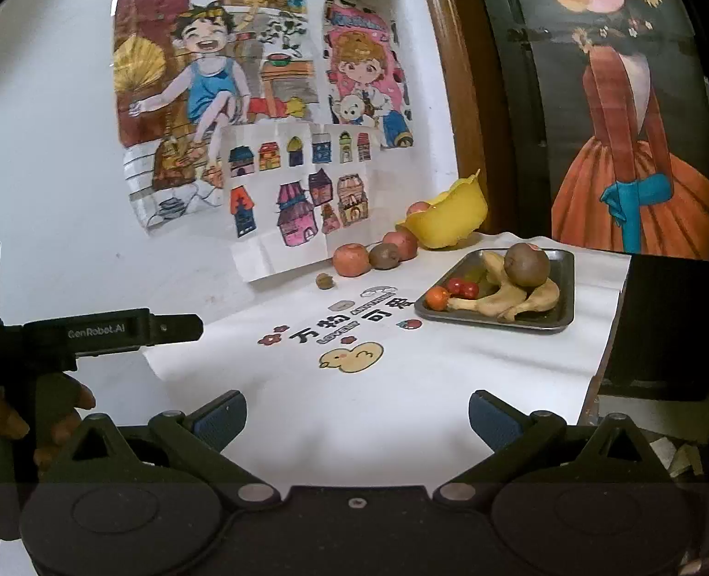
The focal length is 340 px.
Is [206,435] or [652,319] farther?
[652,319]

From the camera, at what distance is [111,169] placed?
37.0cm

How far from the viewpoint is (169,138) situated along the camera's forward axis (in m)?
0.419

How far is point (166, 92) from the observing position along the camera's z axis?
0.394 meters

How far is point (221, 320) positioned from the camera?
20.39 inches

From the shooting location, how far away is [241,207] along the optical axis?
52.5 centimetres

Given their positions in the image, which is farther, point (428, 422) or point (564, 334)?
point (564, 334)

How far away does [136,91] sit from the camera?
363 mm

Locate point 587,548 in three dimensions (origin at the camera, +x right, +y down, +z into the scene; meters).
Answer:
(0.035, 0.038, 0.031)

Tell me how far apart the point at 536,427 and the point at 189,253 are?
1.657 ft

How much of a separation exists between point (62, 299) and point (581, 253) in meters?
0.891

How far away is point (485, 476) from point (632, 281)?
1.133 m

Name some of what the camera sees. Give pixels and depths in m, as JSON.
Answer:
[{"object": "apple", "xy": [351, 259], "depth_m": 0.616}, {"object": "yellow bowl", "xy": [451, 219], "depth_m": 0.651}, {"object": "kiwi", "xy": [384, 255], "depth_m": 0.634}]

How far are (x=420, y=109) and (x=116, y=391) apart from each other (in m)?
0.890

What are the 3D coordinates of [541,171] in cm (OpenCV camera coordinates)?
(54.6, -35.2, 87.0)

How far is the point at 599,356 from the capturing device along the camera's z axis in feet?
0.931

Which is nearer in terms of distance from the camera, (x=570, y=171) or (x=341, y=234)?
(x=341, y=234)

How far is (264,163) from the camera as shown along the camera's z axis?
0.537m
